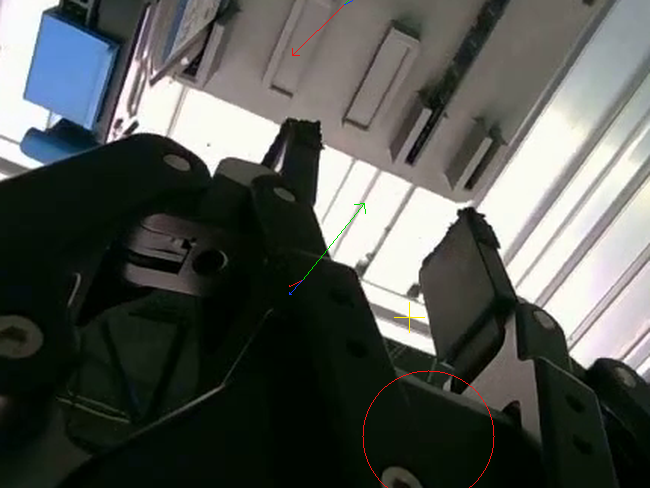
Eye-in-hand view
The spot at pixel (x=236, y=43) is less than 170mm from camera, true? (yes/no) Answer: No
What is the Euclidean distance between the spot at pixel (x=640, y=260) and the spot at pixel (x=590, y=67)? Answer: Approximately 136mm
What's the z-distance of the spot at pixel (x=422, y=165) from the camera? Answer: Approximately 339mm
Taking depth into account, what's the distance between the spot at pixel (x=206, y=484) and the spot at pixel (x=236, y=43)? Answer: Approximately 275mm
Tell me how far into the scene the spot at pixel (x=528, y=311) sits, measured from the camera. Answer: Approximately 118mm
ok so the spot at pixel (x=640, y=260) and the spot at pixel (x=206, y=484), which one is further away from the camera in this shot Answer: The spot at pixel (x=640, y=260)
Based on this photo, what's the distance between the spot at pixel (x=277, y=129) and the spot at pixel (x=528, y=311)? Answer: Approximately 244mm
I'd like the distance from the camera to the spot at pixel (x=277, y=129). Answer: Approximately 339mm
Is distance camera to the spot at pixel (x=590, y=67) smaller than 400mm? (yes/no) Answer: Yes
